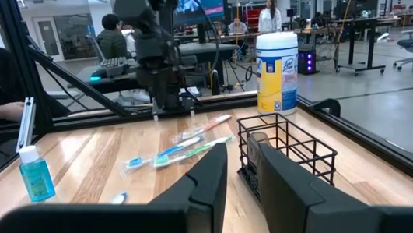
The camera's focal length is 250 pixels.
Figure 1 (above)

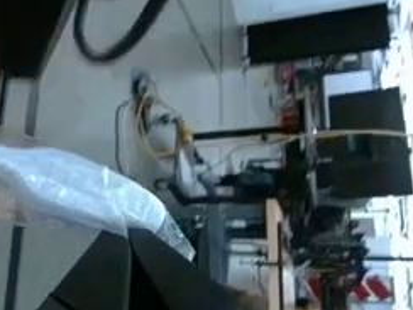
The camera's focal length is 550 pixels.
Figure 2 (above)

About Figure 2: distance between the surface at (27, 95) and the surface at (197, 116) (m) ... 2.75
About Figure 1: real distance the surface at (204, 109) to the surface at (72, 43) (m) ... 4.95
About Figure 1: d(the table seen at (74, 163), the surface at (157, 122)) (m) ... 0.24
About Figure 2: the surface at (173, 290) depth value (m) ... 0.08
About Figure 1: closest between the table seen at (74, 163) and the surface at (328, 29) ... table seen at (74, 163)
